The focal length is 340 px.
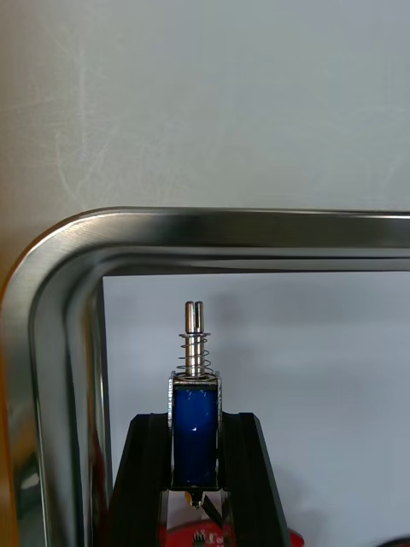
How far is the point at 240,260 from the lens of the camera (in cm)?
13.0

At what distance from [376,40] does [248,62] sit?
0.169 ft

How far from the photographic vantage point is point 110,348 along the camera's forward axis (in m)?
0.133

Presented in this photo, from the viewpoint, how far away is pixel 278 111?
0.423ft

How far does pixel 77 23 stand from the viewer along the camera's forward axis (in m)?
0.117

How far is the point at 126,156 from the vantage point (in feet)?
0.411

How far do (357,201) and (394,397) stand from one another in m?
0.091

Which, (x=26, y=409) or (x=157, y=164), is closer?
(x=26, y=409)

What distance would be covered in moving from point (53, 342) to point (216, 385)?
0.057 m

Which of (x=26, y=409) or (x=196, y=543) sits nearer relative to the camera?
(x=26, y=409)

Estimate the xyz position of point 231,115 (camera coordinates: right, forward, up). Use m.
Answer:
(0.013, 0.127, 0.057)

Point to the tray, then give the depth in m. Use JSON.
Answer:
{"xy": [213, 227], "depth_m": 0.103}

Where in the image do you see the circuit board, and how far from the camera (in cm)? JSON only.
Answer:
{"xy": [196, 537], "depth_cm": 13.5}

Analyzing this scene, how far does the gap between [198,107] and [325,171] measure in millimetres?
56

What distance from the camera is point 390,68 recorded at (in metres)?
0.131

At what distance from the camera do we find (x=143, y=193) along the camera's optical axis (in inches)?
5.04

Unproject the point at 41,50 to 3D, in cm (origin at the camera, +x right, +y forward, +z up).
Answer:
(-5.5, 11.7, 7.6)

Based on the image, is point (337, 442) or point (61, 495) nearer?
point (61, 495)

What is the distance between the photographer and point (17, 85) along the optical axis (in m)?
0.118
